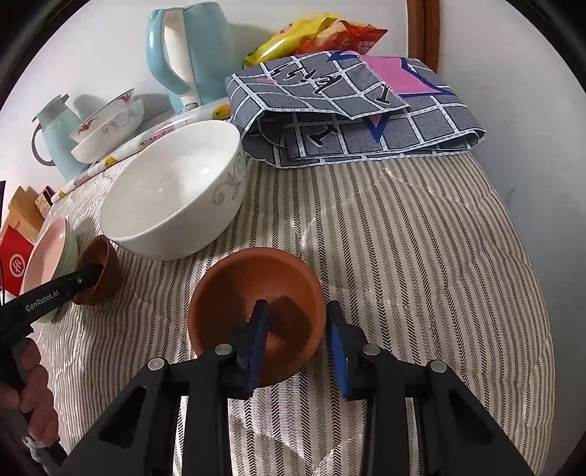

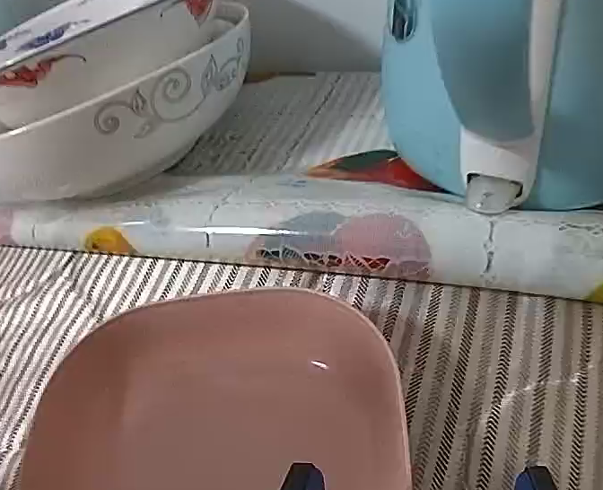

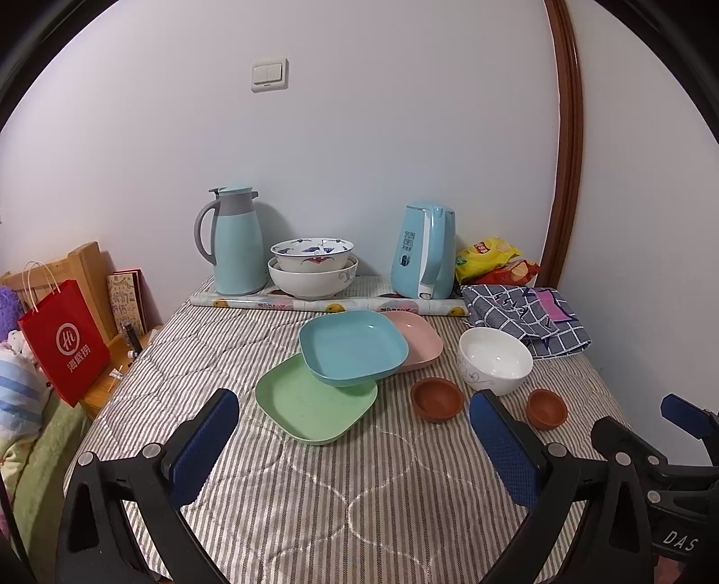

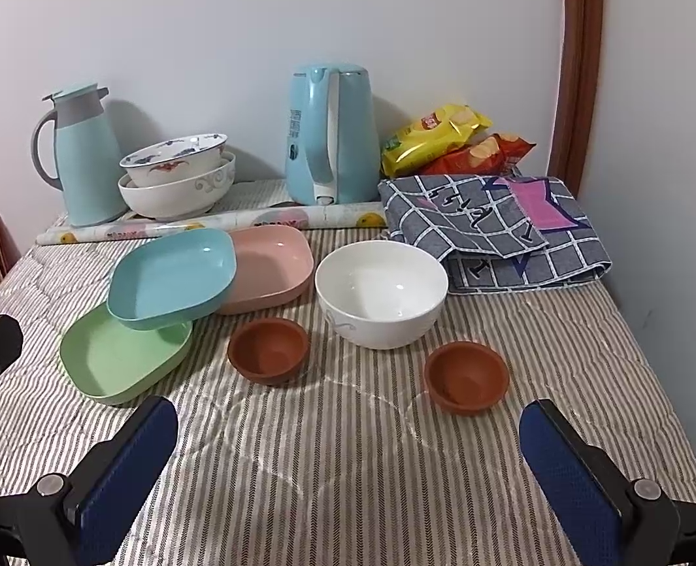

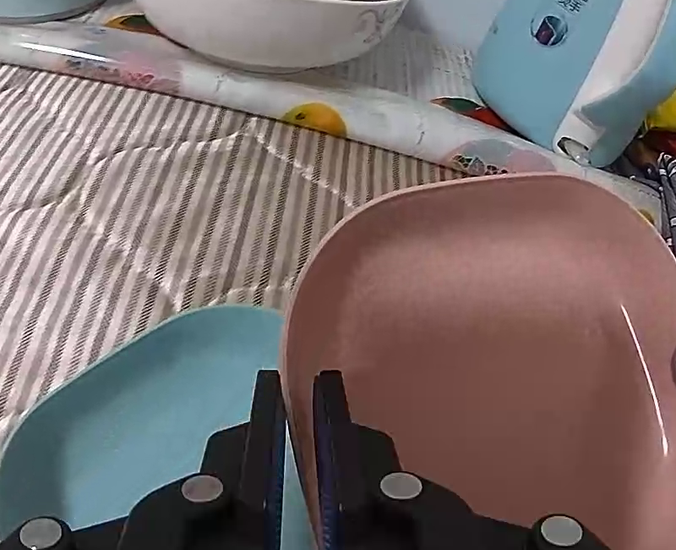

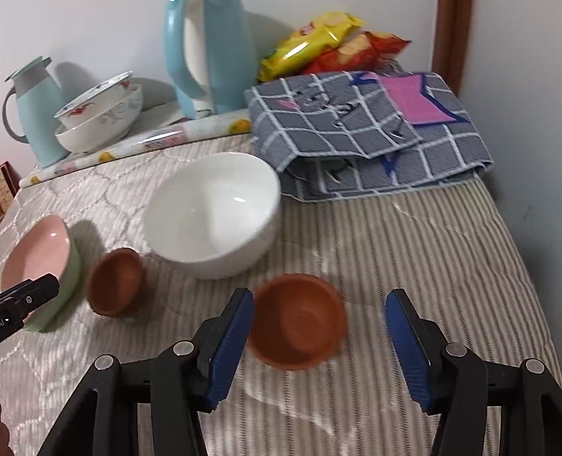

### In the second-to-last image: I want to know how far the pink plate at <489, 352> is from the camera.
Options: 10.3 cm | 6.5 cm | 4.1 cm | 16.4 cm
16.4 cm

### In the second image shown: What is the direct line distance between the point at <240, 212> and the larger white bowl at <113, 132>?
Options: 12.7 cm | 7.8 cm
7.8 cm

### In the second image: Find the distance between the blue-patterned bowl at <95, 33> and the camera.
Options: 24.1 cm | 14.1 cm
24.1 cm

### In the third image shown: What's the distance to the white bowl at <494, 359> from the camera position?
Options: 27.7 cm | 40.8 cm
40.8 cm

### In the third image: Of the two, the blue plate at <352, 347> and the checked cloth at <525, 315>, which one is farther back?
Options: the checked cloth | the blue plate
the checked cloth

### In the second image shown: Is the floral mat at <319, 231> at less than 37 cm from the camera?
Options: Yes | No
Yes

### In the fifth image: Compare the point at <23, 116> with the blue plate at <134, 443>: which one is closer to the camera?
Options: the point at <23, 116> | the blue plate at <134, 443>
the blue plate at <134, 443>

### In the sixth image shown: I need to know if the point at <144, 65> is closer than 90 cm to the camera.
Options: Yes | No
Yes

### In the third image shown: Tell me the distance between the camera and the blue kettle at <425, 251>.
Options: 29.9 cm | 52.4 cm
52.4 cm

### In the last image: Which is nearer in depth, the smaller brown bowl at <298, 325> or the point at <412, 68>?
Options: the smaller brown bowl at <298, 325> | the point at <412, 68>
the smaller brown bowl at <298, 325>

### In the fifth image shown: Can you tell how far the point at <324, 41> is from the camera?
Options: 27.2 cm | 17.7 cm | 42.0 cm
27.2 cm

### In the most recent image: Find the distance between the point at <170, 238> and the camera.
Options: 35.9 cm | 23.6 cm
23.6 cm

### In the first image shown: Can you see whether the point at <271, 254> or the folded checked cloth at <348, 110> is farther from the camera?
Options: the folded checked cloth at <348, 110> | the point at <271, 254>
the folded checked cloth at <348, 110>

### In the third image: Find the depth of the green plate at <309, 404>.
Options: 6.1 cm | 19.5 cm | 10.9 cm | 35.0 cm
35.0 cm

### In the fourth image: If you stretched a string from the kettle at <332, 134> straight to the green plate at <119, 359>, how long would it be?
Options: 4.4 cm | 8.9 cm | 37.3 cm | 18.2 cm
37.3 cm

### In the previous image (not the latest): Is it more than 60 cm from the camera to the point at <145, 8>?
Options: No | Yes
No

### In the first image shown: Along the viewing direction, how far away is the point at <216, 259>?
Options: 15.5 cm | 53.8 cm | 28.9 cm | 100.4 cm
15.5 cm

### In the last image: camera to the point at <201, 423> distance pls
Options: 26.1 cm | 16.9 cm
16.9 cm

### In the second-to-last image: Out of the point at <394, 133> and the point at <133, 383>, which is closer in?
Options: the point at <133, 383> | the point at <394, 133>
the point at <133, 383>

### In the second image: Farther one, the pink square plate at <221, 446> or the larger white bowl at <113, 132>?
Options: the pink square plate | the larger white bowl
the larger white bowl

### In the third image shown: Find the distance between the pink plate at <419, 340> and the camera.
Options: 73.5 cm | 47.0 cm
47.0 cm

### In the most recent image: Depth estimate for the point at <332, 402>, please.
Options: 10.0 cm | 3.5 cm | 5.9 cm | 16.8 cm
16.8 cm

